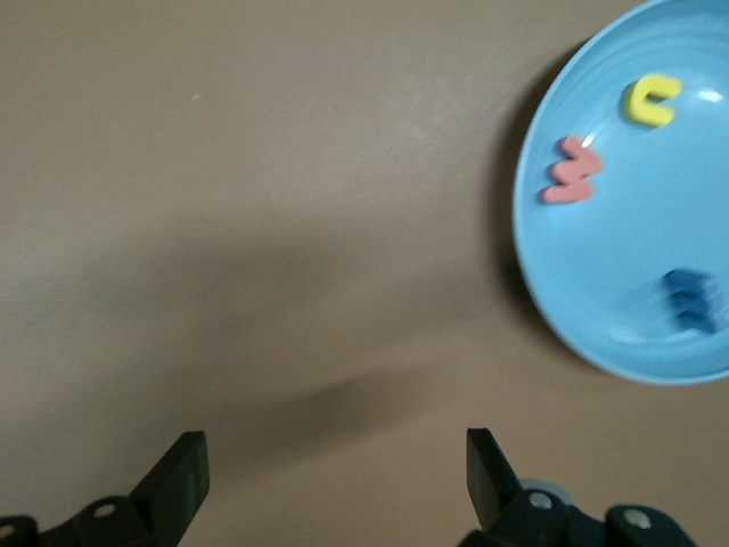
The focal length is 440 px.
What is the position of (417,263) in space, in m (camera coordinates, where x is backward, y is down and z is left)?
(-0.238, -0.006, -0.027)

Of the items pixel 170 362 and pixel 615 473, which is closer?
pixel 170 362

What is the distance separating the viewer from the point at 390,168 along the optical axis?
0.753ft

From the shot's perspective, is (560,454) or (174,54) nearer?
(174,54)

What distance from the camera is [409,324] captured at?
0.797 feet

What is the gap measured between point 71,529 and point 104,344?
151mm

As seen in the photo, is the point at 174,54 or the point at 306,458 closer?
the point at 174,54

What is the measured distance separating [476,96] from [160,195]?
169mm

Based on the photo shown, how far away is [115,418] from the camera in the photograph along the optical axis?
237mm

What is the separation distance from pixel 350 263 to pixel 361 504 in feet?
0.468

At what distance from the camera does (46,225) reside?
8.58 inches

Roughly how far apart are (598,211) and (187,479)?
0.230 meters

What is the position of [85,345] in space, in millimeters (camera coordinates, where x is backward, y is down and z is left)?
(-229, 37, 147)

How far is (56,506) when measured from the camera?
241 mm

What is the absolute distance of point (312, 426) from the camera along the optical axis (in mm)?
248

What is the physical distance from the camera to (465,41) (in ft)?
0.730

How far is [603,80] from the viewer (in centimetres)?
22.3

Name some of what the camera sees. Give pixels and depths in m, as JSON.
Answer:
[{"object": "blue letter", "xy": [690, 300], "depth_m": 0.244}, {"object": "sky blue plate", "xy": [637, 286], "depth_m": 0.246}, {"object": "red letter", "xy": [570, 170], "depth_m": 0.228}]
